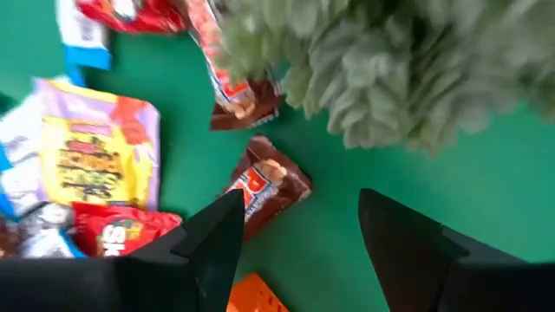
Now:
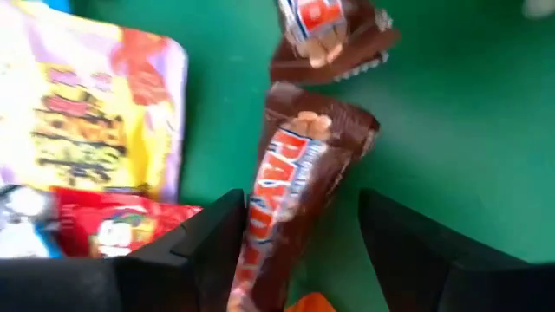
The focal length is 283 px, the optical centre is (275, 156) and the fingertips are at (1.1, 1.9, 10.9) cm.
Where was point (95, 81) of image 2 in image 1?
[100, 129]
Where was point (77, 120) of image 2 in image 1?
[88, 156]
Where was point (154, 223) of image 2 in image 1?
[141, 226]
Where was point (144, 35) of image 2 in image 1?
[131, 100]
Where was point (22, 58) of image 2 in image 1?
[54, 116]
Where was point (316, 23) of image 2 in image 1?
[233, 93]
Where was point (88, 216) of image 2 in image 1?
[96, 222]
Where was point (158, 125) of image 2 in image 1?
[142, 157]
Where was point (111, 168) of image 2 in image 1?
[111, 188]
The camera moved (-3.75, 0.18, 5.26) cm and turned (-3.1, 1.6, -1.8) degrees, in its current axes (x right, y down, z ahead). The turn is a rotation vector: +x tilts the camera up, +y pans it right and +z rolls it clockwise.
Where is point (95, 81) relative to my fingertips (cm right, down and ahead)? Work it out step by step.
Same point in image 1: (100, 129)
Lens distortion: small
With the camera's turn undone = (100, 129) rotated by (3.1, -1.6, 1.8) degrees = (89, 107)
Parallax in y = 107 - 81 = 26 px
Pixels from centre = 107 - 156 = -49 px
Depth = (focal length * move down - pixels from centre * move ahead) / parallax = (283 * 0.18 - (-49) * 5.26) / 26 = (50.94 - (-257.74)) / 26 = 308.68 / 26 = 11.9 cm
Right of the camera = (x - centre x) * depth / focal length = (95 - 275) * 11.9 / 283 = -7.6 cm
Down from the camera = (y - centre y) * depth / focal length = (81 - 156) * 11.9 / 283 = -3.2 cm
From the fingertips = (right, down, depth) - fingertips = (-7.6, -3.2, 11.9) - (1.1, 1.9, 10.9) = (-8.7, -5.1, 1.0) cm
If I closed now, would that point be between the fingertips? no
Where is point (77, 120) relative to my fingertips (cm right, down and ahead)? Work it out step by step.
Same point in image 1: (88, 156)
Lens distortion: small
With the camera's turn undone = (88, 156) rotated by (3.1, -1.6, 1.8) degrees = (76, 134)
Parallax in y = 134 - 120 = 14 px
Pixels from centre = 134 - 156 = -22 px
Depth = (focal length * move down - pixels from centre * move ahead) / parallax = (283 * 0.18 - (-22) * 5.26) / 14 = (50.94 - (-115.72)) / 14 = 166.66 / 14 = 11.9 cm
Right of the camera = (x - centre x) * depth / focal length = (77 - 275) * 11.9 / 283 = -8.3 cm
Down from the camera = (y - centre y) * depth / focal length = (120 - 156) * 11.9 / 283 = -1.5 cm
From the fingertips = (right, down, depth) - fingertips = (-8.3, -1.5, 11.9) - (1.1, 1.9, 10.9) = (-9.4, -3.4, 1.0) cm
If I closed now, would that point be between the fingertips? no
